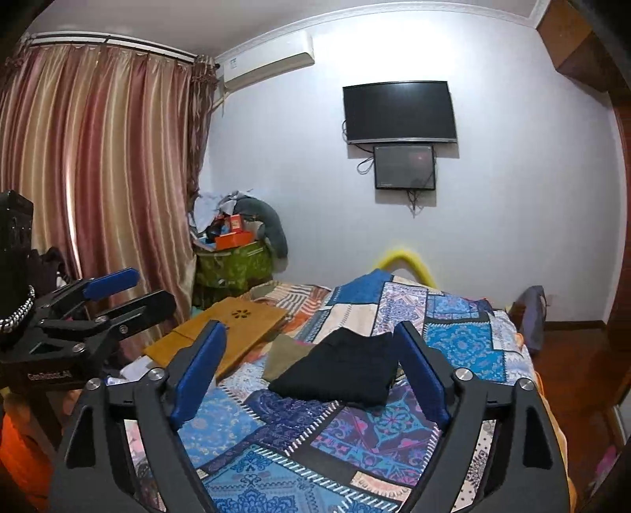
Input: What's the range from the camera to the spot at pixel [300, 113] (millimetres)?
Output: Around 1595 millimetres.
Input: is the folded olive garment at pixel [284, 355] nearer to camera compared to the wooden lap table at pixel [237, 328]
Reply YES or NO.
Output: YES
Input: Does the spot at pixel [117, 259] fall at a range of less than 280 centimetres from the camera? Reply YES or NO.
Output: YES
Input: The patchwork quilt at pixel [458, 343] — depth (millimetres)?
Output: I'd say 515 millimetres.
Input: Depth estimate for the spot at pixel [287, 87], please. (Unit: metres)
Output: It's roughly 1.575 metres from the lens.
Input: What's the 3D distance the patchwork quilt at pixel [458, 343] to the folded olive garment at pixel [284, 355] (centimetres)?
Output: Estimated: 44.6 centimetres.
